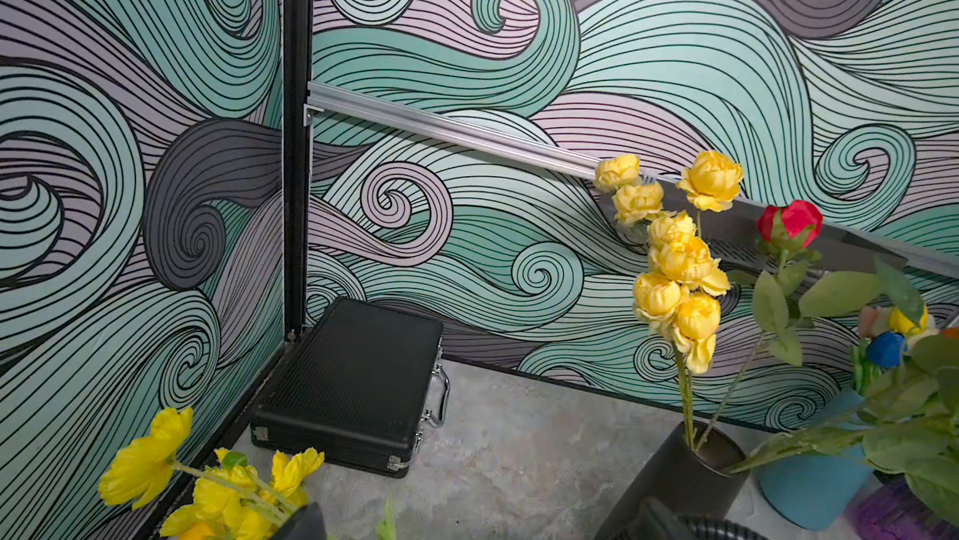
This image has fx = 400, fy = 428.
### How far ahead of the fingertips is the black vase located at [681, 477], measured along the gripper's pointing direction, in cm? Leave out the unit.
21.4

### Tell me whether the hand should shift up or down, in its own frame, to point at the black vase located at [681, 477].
down

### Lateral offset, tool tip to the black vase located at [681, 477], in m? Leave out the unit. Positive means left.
-0.204

